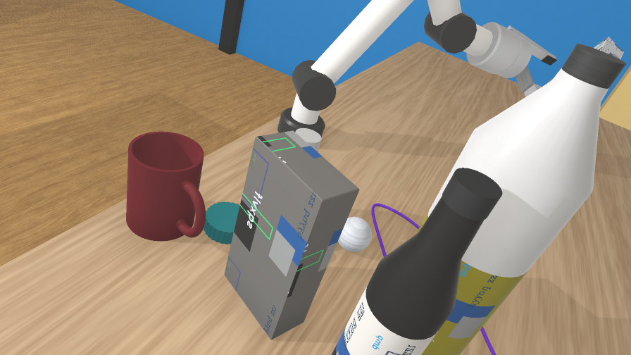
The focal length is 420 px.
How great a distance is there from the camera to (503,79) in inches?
56.12

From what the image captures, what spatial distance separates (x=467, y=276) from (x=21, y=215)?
5.691 ft

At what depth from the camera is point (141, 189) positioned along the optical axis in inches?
16.23

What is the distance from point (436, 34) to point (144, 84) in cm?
234.3

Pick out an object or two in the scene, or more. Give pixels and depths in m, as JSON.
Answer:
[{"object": "bottle", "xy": [420, 275], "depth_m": 0.273}, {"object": "box", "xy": [286, 229], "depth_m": 0.337}, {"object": "ball", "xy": [355, 234], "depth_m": 0.493}, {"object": "mug", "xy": [165, 190], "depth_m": 0.411}]

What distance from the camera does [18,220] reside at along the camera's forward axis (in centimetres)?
153.7

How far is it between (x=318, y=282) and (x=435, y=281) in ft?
0.444

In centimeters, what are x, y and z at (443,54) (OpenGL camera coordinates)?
(44.7, 43.0, -147.1)

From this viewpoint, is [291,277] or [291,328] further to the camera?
[291,328]

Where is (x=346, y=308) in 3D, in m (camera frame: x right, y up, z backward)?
(0.032, -0.139, -0.445)

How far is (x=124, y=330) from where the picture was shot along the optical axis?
0.360 m

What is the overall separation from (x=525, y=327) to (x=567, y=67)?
350mm

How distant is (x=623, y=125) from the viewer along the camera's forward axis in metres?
1.587

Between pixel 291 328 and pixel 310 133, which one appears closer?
pixel 291 328

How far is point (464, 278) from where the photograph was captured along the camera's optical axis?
0.316 m

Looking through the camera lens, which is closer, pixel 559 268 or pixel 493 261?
pixel 493 261

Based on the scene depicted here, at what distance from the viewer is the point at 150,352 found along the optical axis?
1.152ft

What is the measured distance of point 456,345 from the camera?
14.15 inches
